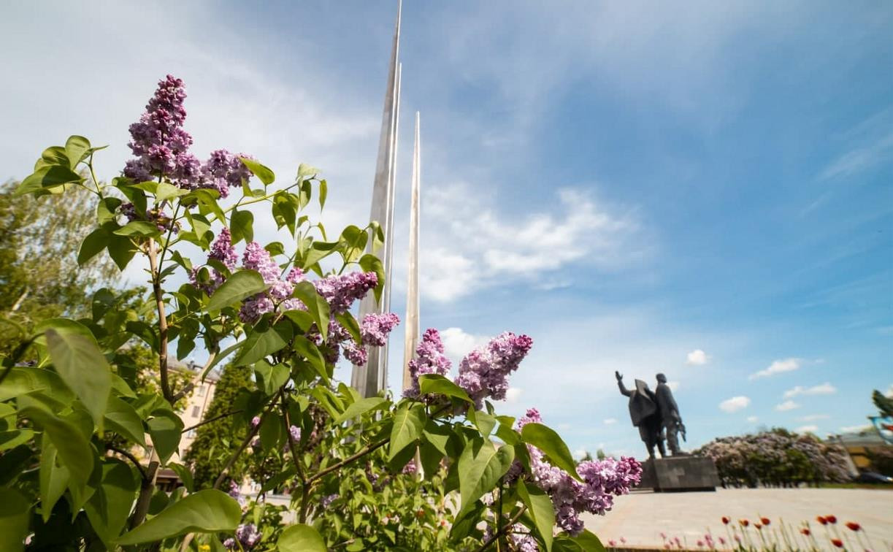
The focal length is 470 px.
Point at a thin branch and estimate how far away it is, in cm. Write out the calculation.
Location: (244, 443)
Edges: (213, 488), (280, 391)
Size in the image = √((280 - 213)² + (488 - 391)²) = 118 px
Real size ≈ 15.1 cm
Distance = focal length · real size / size in the image = 470 · 15.1 / 118 = 60.1 cm
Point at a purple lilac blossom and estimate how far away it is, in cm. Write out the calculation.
Location: (174, 147)
Edges: (141, 115), (228, 193)
Size in the image = √((228 - 141)² + (193 - 115)²) = 117 px
Real size ≈ 16.6 cm
Distance = focal length · real size / size in the image = 470 · 16.6 / 117 = 66.7 cm
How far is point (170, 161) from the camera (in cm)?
66.5
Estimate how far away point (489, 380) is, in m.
0.657
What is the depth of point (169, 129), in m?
0.669
